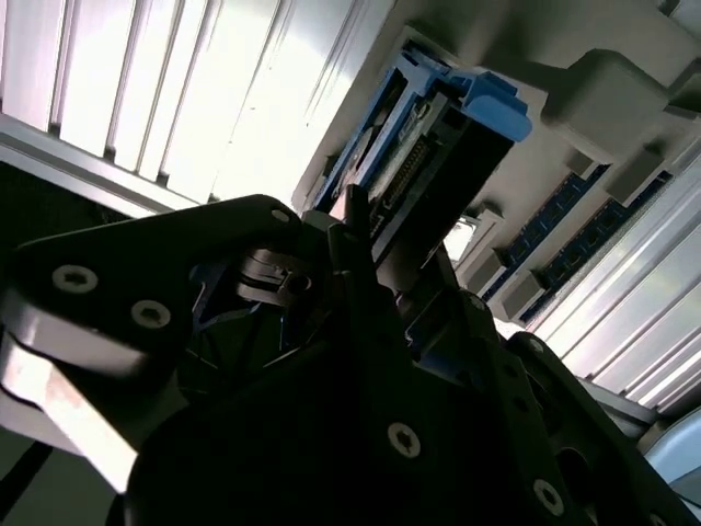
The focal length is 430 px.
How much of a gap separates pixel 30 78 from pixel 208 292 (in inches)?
11.45

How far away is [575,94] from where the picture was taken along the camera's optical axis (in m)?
0.141

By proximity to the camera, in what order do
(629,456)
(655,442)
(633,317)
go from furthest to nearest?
1. (655,442)
2. (633,317)
3. (629,456)

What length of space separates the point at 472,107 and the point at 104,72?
0.273m

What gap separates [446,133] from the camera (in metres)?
0.119

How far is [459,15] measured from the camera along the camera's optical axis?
252 mm

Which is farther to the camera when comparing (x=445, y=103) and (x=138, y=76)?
(x=138, y=76)

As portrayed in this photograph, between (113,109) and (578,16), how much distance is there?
300mm

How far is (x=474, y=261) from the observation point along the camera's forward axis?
1.056 ft

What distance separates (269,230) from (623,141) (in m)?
0.125

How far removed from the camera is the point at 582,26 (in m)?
0.251

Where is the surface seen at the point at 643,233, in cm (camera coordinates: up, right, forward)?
(2.0, 21.9, 31.9)

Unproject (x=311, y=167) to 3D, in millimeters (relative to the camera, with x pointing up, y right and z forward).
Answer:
(65, -26, 302)

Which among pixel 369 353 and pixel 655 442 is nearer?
pixel 369 353

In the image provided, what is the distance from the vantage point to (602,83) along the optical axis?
0.452ft

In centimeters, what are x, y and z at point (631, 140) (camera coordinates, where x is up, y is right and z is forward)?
(4.1, 9.6, 14.6)

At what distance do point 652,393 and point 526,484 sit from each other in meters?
0.421

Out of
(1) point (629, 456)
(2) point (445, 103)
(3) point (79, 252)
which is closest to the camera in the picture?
(3) point (79, 252)

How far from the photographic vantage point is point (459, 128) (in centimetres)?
11.7

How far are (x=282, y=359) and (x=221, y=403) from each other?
0.016 meters

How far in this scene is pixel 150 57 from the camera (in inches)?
10.89

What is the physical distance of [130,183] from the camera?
12.55 inches

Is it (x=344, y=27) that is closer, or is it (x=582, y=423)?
(x=582, y=423)
